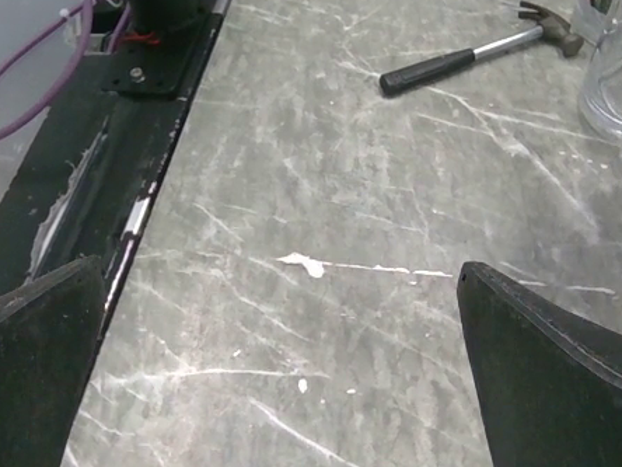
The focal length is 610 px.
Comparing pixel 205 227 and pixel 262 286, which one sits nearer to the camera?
pixel 262 286

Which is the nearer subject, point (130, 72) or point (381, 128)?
point (381, 128)

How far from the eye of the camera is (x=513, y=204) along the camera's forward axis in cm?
42.5

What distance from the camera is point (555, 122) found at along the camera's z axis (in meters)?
0.460

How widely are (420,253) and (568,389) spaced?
0.324m

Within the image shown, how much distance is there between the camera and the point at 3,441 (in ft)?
0.340

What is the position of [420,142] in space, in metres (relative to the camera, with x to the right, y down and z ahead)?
(0.084, -0.070, 0.463)

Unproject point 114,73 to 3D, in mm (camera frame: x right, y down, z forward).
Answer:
(-174, -141, 525)

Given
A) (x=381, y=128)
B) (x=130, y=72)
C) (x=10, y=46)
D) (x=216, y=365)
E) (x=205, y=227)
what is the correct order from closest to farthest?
(x=216, y=365) → (x=205, y=227) → (x=381, y=128) → (x=130, y=72) → (x=10, y=46)

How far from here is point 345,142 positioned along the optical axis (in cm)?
46.9

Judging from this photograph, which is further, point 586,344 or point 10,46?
point 10,46

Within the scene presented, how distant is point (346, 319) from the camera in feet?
1.278

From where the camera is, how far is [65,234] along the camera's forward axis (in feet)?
1.453

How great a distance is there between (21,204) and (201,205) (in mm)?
140

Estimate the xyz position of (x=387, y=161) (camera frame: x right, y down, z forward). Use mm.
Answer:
(57, -54, 455)

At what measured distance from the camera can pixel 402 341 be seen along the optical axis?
1.241 ft

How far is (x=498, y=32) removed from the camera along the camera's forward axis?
1.709 feet

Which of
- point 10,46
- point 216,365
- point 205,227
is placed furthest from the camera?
point 10,46

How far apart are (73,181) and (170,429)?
0.213m

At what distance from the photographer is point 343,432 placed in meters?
0.352

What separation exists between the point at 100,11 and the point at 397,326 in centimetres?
42.0

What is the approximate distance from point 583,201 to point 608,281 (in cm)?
6.2

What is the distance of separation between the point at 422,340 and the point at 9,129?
0.370 meters
